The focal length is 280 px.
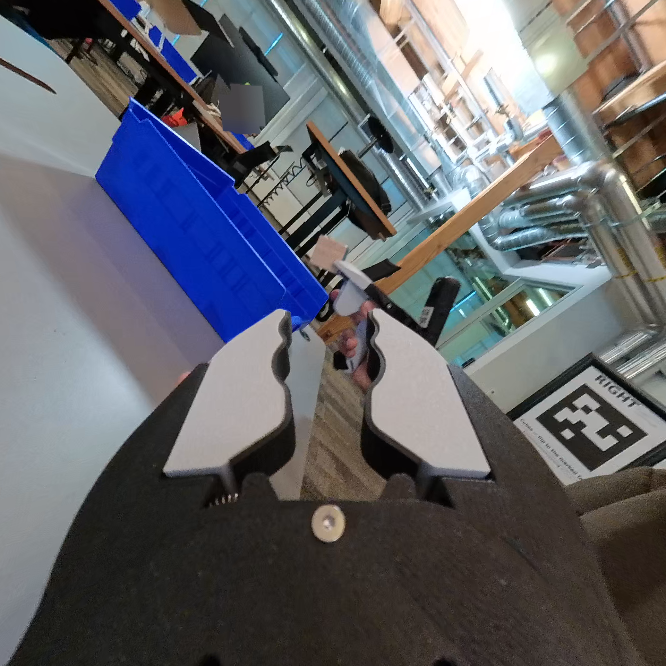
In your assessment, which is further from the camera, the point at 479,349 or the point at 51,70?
the point at 479,349

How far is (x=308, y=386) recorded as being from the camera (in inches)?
17.00

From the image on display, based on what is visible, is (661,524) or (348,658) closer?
(348,658)

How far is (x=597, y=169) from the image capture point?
1.907 m

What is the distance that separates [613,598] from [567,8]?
12.140ft

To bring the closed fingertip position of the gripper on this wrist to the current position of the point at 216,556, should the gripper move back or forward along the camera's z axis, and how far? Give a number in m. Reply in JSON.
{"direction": "back", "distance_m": 0.099}

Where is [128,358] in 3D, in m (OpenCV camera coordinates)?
(-0.155, 0.019, 0.211)

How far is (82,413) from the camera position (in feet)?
0.534

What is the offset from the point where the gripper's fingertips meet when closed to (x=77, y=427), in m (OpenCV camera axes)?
(-0.141, 0.062, 0.011)

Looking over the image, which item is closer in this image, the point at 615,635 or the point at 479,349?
the point at 615,635

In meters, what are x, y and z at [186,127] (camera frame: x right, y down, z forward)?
(-1.360, -1.915, 2.599)

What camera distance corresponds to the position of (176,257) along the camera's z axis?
326 millimetres

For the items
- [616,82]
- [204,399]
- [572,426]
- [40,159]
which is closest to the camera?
[204,399]

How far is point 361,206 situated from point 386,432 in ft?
5.633

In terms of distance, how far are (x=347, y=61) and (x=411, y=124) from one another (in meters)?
1.424

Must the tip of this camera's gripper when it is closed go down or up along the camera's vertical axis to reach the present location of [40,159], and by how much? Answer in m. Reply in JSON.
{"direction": "up", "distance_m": 0.166}

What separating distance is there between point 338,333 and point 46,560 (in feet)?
9.466

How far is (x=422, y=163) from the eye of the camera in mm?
4644

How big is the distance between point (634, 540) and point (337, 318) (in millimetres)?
2751

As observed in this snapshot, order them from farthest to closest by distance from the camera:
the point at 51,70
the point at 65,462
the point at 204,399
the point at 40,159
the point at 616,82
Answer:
1. the point at 616,82
2. the point at 51,70
3. the point at 40,159
4. the point at 65,462
5. the point at 204,399

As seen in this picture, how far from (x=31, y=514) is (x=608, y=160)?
3.238 meters

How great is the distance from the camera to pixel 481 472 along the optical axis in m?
0.062

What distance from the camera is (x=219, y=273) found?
0.313 m

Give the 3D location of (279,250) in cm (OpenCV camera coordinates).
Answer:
(-9.7, -14.8, 50.3)

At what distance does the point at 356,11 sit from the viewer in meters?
3.550

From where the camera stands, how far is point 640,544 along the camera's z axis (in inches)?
8.89

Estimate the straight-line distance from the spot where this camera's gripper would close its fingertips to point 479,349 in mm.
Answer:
5074
